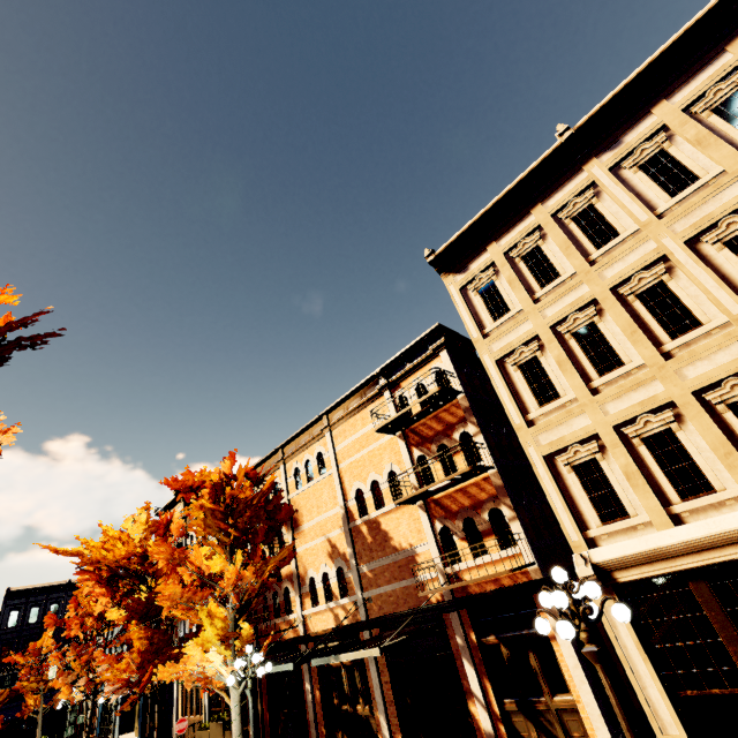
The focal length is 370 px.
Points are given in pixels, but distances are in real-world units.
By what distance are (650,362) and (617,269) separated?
8.31 ft

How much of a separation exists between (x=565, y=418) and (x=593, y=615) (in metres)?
4.45

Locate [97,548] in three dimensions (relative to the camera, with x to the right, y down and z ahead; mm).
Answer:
(-12292, 8117, 16703)

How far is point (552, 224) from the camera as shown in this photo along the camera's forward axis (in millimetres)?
10586

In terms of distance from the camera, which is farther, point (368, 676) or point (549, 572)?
point (368, 676)

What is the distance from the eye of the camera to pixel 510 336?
1085 centimetres

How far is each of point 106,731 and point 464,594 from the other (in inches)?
1413

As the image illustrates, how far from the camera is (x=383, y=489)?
566 inches

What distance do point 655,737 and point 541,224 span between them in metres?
12.8

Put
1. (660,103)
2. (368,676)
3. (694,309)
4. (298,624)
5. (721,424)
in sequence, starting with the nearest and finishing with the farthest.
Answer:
(721,424), (694,309), (660,103), (368,676), (298,624)

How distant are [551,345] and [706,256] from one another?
3.58 meters

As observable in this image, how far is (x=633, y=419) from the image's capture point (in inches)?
330

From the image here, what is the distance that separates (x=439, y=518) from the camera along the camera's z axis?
12328 millimetres

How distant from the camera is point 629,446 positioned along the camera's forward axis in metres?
8.34

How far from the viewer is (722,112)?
8453 millimetres

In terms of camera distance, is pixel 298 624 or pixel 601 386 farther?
pixel 298 624

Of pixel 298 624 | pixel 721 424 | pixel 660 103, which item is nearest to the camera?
pixel 721 424

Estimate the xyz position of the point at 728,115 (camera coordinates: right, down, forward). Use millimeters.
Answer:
(8137, -5734, 8359)

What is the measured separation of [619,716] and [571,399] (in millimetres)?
6101

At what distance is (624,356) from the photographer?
8758mm

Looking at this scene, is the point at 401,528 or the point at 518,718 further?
the point at 401,528

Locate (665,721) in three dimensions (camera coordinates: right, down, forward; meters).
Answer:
(5.57, 6.61, 6.92)

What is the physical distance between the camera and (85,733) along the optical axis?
73.9 ft
